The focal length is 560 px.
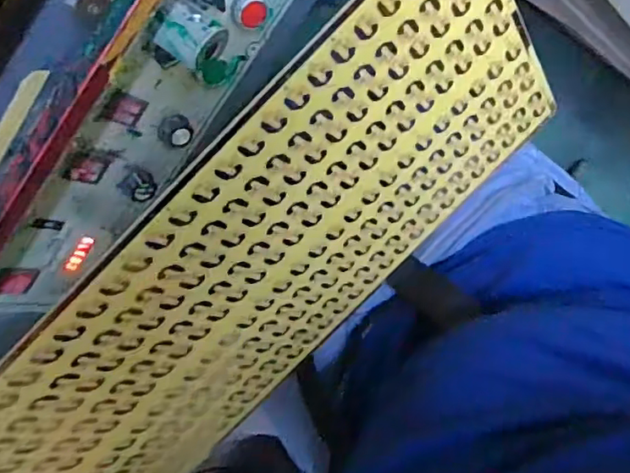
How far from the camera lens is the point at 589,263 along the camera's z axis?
43.4cm

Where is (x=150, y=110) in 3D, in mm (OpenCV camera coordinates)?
(-134, -106, 474)

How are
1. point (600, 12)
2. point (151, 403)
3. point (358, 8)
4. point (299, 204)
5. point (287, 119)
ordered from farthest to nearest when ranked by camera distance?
point (600, 12) → point (151, 403) → point (299, 204) → point (287, 119) → point (358, 8)

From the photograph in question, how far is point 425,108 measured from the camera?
355 millimetres

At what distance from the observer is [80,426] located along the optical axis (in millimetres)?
405

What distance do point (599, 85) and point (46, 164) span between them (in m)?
1.050

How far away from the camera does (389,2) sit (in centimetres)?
28.3

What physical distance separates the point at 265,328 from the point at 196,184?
0.166 m

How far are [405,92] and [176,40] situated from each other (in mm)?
146

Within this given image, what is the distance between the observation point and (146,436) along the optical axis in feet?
1.514

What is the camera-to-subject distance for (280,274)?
0.402m

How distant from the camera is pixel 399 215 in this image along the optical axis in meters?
0.430

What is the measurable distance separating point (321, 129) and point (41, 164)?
145 mm

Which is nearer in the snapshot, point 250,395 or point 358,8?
point 358,8

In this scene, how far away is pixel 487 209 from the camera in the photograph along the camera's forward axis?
18.13 inches

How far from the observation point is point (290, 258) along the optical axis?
395 millimetres

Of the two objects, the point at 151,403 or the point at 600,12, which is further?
the point at 600,12

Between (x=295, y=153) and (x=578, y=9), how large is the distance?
0.899 meters

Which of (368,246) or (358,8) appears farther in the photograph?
(368,246)

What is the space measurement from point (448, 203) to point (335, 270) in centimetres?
10.8

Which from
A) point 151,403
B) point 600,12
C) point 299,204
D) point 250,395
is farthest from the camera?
point 600,12

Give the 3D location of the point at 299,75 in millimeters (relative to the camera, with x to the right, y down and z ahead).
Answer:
(-7, -84, 287)

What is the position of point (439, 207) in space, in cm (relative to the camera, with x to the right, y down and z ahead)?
(10.2, -2.4, 45.0)
